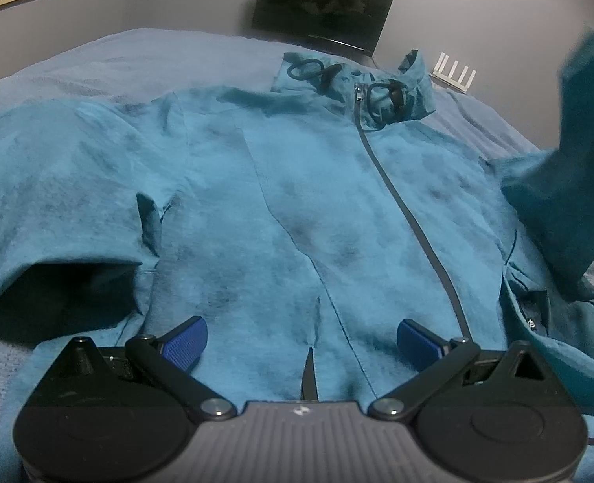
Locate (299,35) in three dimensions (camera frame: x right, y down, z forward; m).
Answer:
(0.007, -1.201, 1.390)

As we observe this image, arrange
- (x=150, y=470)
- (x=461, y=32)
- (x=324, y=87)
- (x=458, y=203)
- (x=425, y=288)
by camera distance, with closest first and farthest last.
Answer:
(x=150, y=470) → (x=425, y=288) → (x=458, y=203) → (x=324, y=87) → (x=461, y=32)

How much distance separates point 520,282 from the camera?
0.919 ft

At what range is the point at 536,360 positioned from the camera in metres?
0.066

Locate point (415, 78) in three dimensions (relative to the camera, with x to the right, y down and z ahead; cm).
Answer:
(21.1, -29.3, 43.1)

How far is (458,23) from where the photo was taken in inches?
49.01

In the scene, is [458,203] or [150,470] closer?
[150,470]

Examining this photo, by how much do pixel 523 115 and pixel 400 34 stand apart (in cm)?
113.6

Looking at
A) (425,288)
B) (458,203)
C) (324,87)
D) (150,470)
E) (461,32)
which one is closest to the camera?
(150,470)

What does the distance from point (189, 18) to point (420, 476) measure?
2223 mm

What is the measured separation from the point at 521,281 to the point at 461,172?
0.679 feet

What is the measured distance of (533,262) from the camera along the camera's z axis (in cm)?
31.6

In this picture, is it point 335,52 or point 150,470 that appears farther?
point 335,52

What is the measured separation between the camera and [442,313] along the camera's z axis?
0.226 metres

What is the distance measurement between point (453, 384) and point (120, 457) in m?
0.085

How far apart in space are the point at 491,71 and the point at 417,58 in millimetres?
1702

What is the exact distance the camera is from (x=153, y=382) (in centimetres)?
6.9

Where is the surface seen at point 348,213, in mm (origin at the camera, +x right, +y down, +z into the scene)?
(47, -25, 269)

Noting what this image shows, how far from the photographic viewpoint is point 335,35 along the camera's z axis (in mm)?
1360

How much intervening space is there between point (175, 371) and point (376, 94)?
48.3cm

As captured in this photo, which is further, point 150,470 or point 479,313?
point 479,313

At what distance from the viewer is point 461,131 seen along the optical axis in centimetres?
62.9

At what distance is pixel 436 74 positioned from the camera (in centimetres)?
152.7
